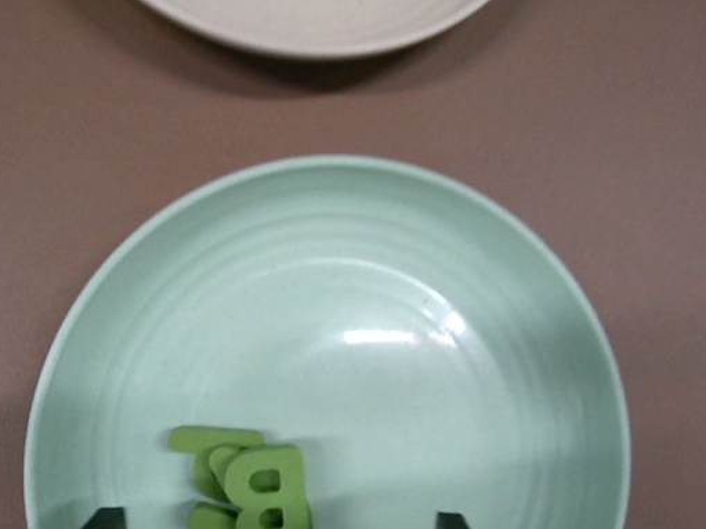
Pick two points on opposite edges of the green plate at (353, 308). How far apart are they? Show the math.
Actual span ≈ 19.1 cm
Opposite edges: (32, 409), (623, 406)
Span in the image = √((623 − 32)² + (409 − 406)²) = 591 px
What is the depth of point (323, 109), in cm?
20.2
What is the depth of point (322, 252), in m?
0.19
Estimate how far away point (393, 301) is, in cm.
19.8
